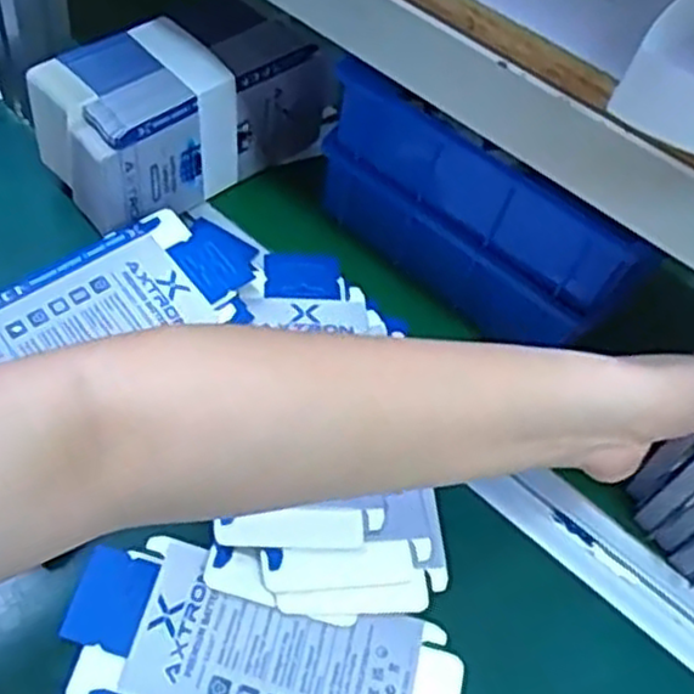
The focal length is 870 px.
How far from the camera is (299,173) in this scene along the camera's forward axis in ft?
2.024

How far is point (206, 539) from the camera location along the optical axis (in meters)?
0.448

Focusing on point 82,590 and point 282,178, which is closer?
point 82,590

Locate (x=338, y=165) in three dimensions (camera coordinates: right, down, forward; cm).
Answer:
(-0.6, -11.6, 55.1)

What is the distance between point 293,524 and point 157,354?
158mm

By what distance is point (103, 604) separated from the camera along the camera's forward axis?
427 mm

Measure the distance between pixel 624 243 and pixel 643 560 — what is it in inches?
6.98

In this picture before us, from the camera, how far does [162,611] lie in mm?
429

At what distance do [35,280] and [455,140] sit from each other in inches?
9.83

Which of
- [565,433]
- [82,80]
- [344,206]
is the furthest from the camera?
[344,206]

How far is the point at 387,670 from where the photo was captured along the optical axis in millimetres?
432

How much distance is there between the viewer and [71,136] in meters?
0.501

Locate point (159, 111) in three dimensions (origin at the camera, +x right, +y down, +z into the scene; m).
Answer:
(-0.110, -0.139, 0.495)

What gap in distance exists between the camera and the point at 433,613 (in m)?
0.449

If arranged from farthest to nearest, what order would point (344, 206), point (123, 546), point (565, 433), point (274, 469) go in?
point (344, 206)
point (123, 546)
point (565, 433)
point (274, 469)

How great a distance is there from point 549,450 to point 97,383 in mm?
200

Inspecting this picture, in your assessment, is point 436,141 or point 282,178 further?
point 282,178

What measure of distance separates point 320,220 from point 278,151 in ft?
0.200

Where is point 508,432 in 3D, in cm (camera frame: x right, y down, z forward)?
(6.8, 3.5, 38.1)

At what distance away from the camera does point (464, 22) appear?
35.8 centimetres

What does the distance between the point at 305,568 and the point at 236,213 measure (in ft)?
0.862

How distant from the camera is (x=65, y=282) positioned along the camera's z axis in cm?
48.4

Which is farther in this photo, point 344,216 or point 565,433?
point 344,216
